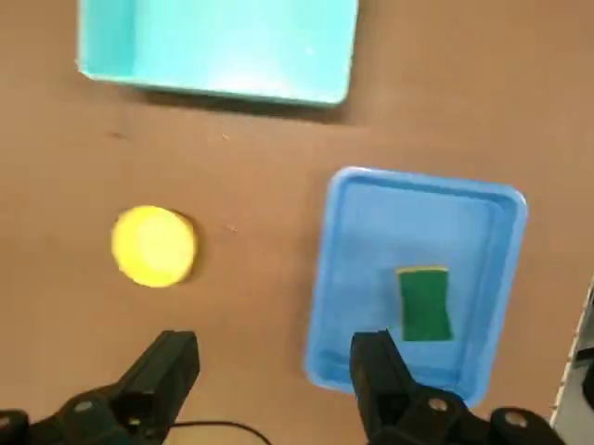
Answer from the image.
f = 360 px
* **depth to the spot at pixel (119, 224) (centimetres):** 52.0
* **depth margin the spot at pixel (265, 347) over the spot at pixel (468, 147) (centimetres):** 8.1
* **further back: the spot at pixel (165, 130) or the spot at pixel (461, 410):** spot at pixel (165, 130)
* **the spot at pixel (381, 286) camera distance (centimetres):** 53.3
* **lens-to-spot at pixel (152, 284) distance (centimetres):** 53.0
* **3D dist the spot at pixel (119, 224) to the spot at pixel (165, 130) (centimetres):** 15.5
